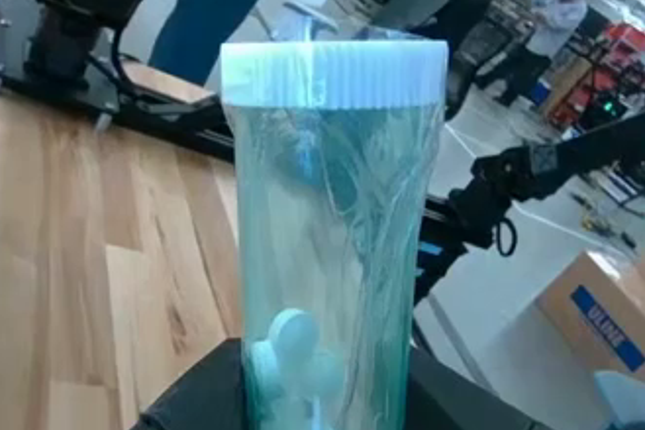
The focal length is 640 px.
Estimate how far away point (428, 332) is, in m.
2.67
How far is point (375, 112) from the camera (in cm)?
7.6
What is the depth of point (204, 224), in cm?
61.2
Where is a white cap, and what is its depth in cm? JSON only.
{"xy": [279, 75], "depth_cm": 7.6}
